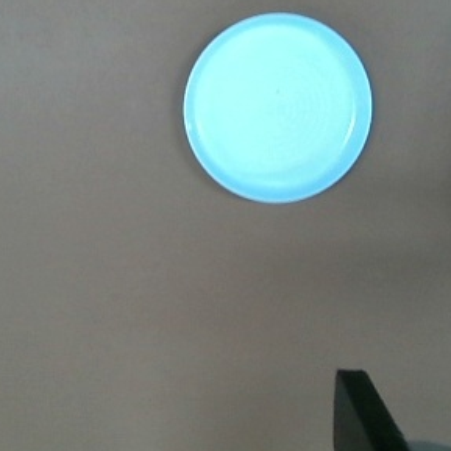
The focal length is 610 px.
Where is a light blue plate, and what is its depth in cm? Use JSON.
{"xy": [276, 91], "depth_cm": 61.2}
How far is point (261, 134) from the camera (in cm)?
61.8
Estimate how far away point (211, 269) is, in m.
0.644
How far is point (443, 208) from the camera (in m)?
0.627
